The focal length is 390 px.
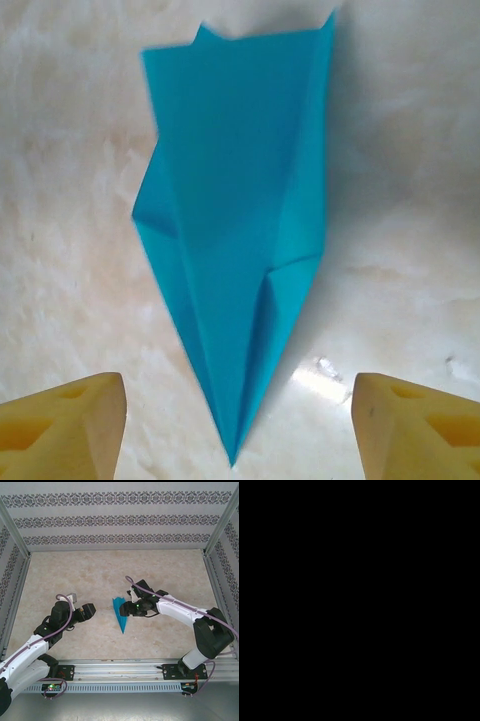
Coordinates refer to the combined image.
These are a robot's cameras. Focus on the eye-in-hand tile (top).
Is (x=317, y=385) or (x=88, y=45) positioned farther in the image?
(x=88, y=45)

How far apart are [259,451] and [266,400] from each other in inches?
1.08

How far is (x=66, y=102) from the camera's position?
10.13 inches

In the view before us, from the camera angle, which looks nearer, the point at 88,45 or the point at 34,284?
the point at 88,45

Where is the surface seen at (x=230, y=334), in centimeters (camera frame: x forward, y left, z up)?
(16.8, 0.4, -4.0)

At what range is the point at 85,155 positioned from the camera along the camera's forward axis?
250 millimetres

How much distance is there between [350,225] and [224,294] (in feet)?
0.193

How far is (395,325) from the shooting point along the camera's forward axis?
0.154 metres

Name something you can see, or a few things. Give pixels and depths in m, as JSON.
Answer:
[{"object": "paper plane", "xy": [237, 210], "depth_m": 0.153}]

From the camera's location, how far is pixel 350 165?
16.0 centimetres

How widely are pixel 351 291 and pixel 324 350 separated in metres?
0.029

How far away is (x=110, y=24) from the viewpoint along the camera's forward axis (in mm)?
231

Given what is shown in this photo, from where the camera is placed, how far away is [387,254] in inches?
6.08

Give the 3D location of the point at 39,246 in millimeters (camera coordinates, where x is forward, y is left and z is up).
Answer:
(285, 147, -5)

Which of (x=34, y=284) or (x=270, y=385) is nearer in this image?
(x=270, y=385)

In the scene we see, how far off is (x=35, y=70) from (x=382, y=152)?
0.814 feet

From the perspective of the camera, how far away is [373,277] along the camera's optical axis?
0.158 meters

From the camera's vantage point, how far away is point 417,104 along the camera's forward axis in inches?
5.73
